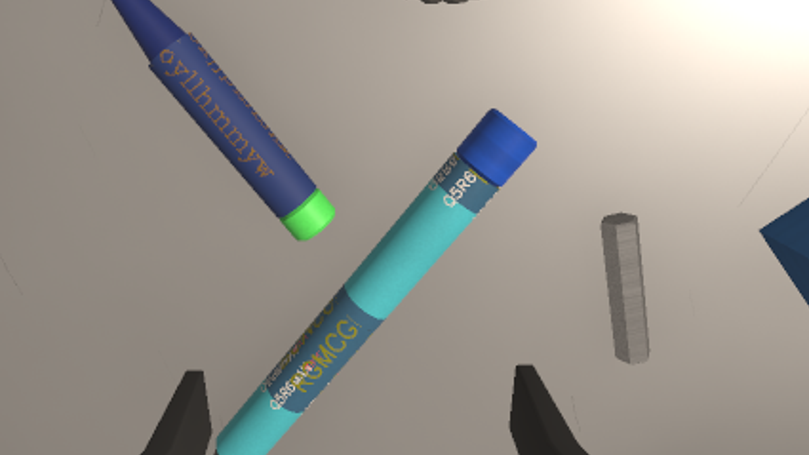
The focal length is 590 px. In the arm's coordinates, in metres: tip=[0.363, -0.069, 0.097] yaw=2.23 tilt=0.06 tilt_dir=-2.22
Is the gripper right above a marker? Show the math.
Marker: pixel (372, 292)
Spot straight below the gripper: (360, 357)
Gap right in the picture ≈ 0.003 m
Gap up in the picture ≈ 0.028 m
Picture right, in the arm's axes = (cos(yaw), sin(yaw)) = (cos(2.23), sin(2.23)) = (-0.612, 0.790)
Picture up, in the arm's axes = (-sin(yaw), cos(yaw)) = (-0.790, -0.612)
Move = gap right × picture right + gap up × picture up = 0.003 × (-0.612, 0.790) + 0.028 × (-0.790, -0.612) = (-0.024, -0.015) m
New position = tip + move = (0.363, -0.069) + (-0.024, -0.015) = (0.339, -0.084) m
Length of the move = √((-0.024)² + (-0.015)²) = 0.028 m
Lined up (within 0.02 m)? 0.028 ≥ 0.02, so no
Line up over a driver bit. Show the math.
Driver bit: pixel (625, 286)
Spot straight below the gripper: (360, 357)
Gap right in the picture ≈ 0.069 m
Gap up in the picture ≈ 0.026 m
Picture right, in the arm's axes = (cos(yaw), sin(yaw)) = (cos(2.23), sin(2.23)) = (-0.612, 0.790)
Picture up, in the arm's axes = (-sin(yaw), cos(yaw)) = (-0.790, -0.612)
Move = gap right × picture right + gap up × picture up = 0.069 × (-0.612, 0.790) + 0.026 × (-0.790, -0.612) = (-0.063, 0.039) m
New position = tip + move = (0.363, -0.069) + (-0.063, 0.039) = (0.300, -0.030) m
Length of the move = √((-0.063)² + 0.039²) = 0.074 m
Lined up before moving (within 0.02 m)? 0.074 ≥ 0.02, so no
